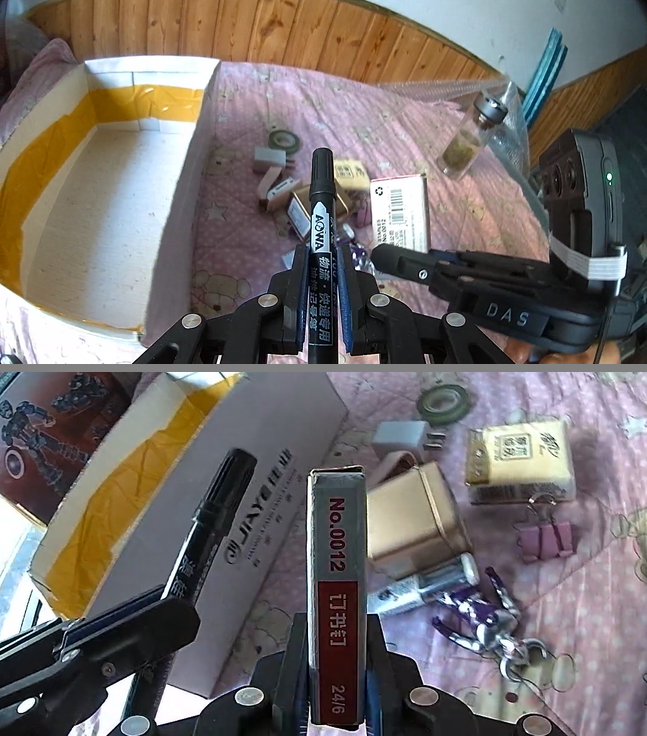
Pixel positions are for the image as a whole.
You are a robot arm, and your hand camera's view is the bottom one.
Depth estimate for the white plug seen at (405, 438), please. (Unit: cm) 28.8cm
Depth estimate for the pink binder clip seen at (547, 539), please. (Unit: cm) 19.7cm
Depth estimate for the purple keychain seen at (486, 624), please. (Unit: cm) 18.5cm
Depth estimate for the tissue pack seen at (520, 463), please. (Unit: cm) 21.8cm
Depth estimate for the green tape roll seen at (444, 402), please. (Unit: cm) 31.3cm
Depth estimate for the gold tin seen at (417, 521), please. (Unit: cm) 19.6cm
